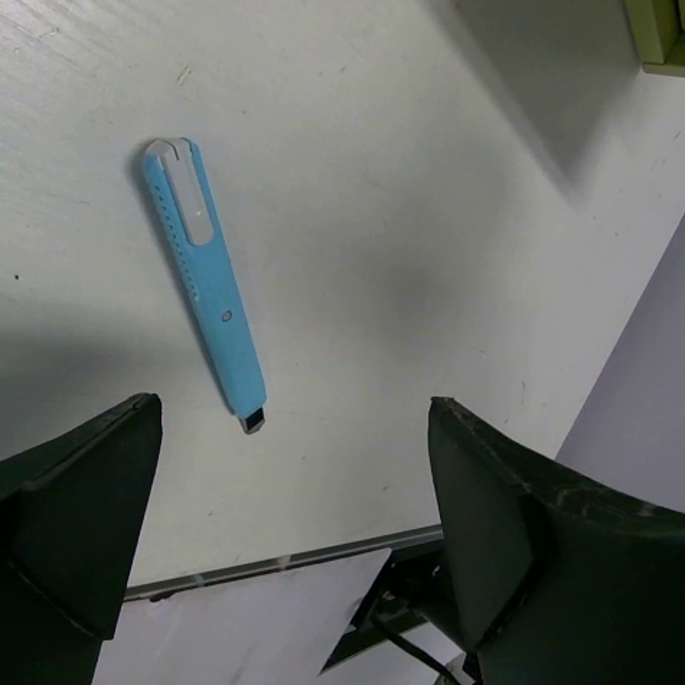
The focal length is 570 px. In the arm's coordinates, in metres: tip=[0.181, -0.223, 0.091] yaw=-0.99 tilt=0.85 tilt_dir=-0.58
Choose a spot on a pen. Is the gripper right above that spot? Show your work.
Pen: pixel (205, 289)
Going straight down, the gripper lands at: (137, 307)
Gap right in the picture ≈ 0.021 m
Gap up in the picture ≈ 0.003 m
Picture right, in the arm's axes = (cos(yaw), sin(yaw)) = (cos(-0.99), sin(-0.99)) = (0.549, -0.836)
Picture up, in the arm's axes = (-sin(yaw), cos(yaw)) = (0.836, 0.549)
Move = gap right × picture right + gap up × picture up = 0.021 × (0.549, -0.836) + 0.003 × (0.836, 0.549) = (0.014, -0.016) m
Target = tip + move = (0.181, -0.223) + (0.014, -0.016) = (0.195, -0.239) m
Length of the move = √(0.014² + (-0.016)²) = 0.021 m
Lined up (within 0.02 m)? 0.021 ≥ 0.02, so no
